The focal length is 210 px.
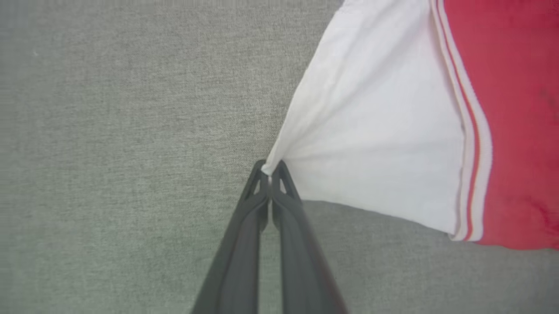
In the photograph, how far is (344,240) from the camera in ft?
0.397

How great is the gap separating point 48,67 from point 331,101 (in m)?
0.191

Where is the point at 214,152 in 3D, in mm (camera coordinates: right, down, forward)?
(-37, 1, 125)

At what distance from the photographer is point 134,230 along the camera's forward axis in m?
0.122

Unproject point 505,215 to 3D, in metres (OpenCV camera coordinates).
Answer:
(0.137, 0.039, 0.119)

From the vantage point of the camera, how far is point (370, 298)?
0.394 ft

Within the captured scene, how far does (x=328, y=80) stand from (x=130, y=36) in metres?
0.132

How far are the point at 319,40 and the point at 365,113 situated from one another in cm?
5.4

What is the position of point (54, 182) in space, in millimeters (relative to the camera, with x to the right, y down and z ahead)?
(-138, 19, 125)

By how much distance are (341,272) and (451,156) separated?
9.6 cm

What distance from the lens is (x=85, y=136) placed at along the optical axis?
0.128 m

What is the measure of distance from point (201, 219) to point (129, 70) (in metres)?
0.105

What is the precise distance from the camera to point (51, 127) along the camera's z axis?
129 millimetres

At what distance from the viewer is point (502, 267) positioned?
0.394ft

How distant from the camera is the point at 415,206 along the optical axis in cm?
12.4

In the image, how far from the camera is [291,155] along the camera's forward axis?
12.2cm

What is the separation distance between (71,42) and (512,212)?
306mm

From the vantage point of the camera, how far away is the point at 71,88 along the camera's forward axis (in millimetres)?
133
